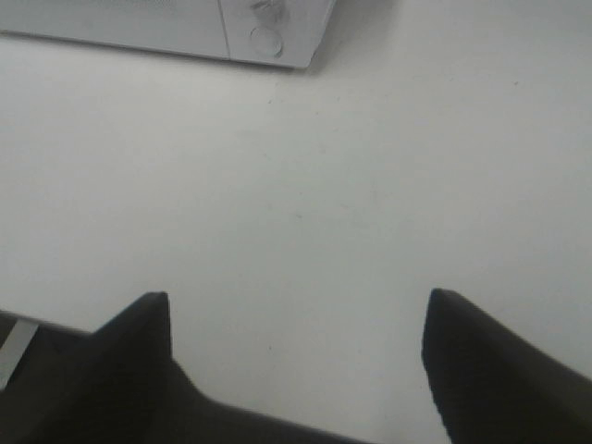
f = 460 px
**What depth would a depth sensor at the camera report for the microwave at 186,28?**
~0.508 m

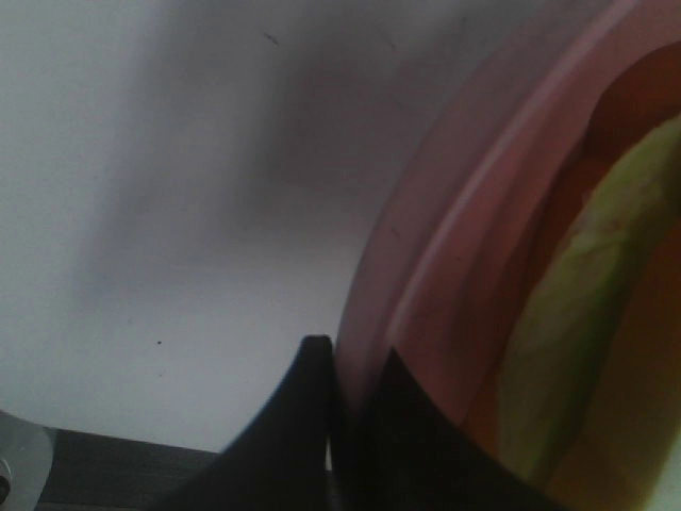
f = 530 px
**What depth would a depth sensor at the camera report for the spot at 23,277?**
~0.176 m

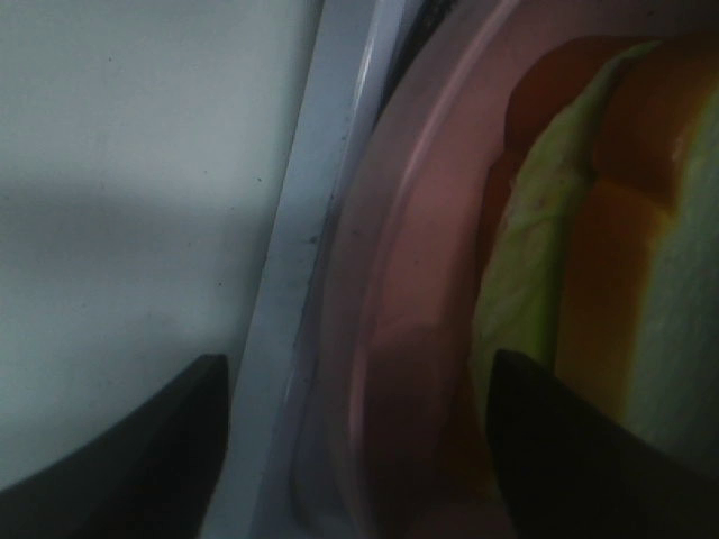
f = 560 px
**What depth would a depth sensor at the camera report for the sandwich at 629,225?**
~0.137 m

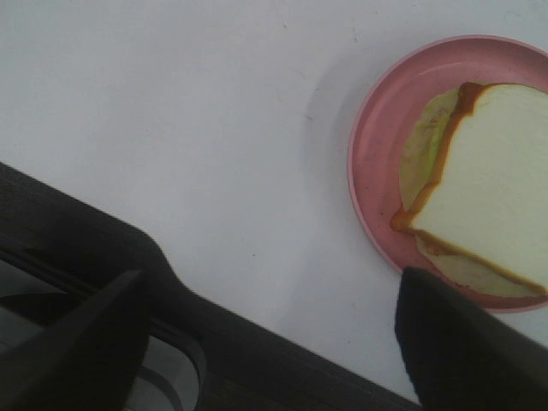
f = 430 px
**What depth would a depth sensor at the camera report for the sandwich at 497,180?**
~0.290 m

